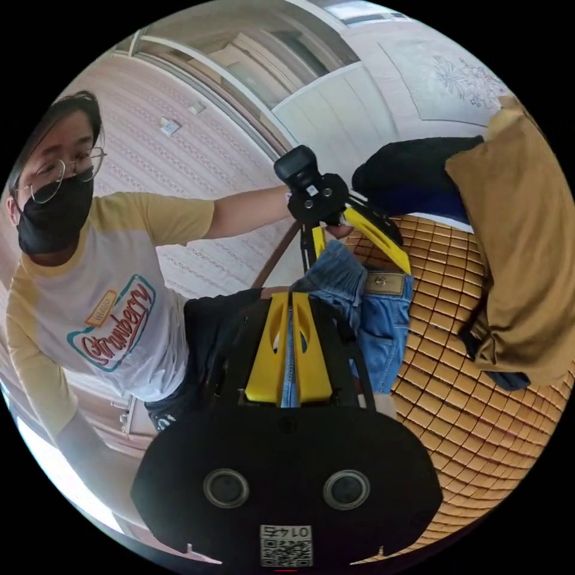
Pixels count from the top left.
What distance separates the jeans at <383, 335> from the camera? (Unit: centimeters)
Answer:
26.4 centimeters
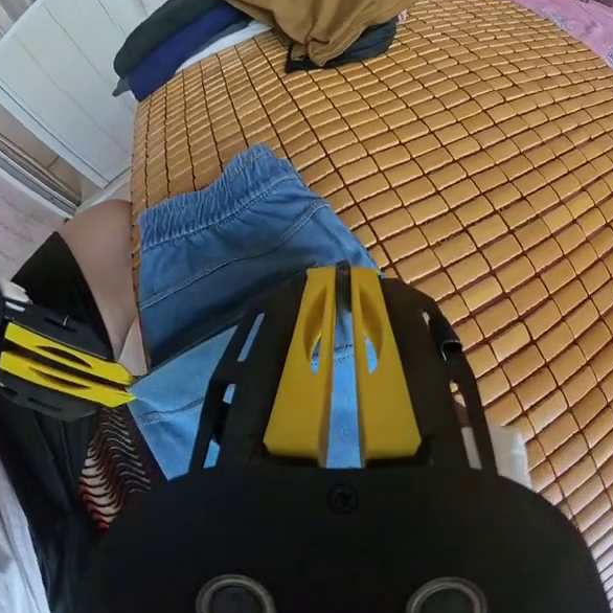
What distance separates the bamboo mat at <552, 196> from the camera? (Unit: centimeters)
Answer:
23.9 centimeters
